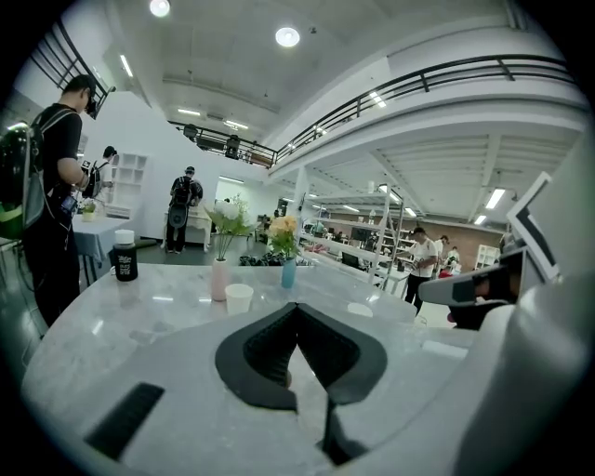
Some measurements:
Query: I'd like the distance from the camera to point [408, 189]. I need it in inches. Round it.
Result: 131 in
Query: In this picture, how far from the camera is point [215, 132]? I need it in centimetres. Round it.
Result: 367 cm
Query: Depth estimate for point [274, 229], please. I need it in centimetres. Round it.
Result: 53 cm
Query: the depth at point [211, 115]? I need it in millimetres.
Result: 3682 mm
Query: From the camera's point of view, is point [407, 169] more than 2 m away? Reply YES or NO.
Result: YES
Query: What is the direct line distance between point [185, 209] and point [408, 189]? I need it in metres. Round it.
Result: 5.51 m
